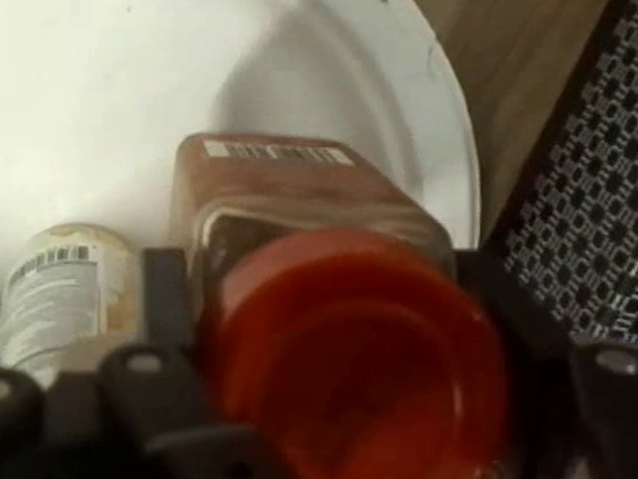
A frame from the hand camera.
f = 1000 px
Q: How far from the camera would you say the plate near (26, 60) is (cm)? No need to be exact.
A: Around 24 cm
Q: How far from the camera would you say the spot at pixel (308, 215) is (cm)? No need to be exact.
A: Around 16 cm
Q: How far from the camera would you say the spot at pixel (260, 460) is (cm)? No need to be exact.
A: Around 10 cm
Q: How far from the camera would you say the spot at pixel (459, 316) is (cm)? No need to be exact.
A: Around 14 cm
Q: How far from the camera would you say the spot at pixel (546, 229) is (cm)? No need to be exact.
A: Around 27 cm
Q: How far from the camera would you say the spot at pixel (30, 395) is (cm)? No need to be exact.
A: Around 11 cm
